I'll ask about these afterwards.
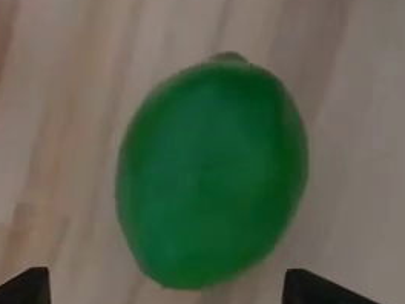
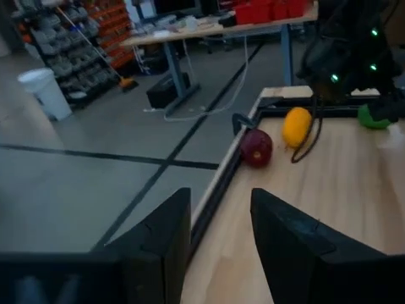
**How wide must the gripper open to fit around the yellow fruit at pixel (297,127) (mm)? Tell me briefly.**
I'd estimate 51 mm.

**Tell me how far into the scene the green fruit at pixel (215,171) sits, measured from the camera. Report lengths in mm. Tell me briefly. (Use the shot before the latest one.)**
Estimated at 163 mm.

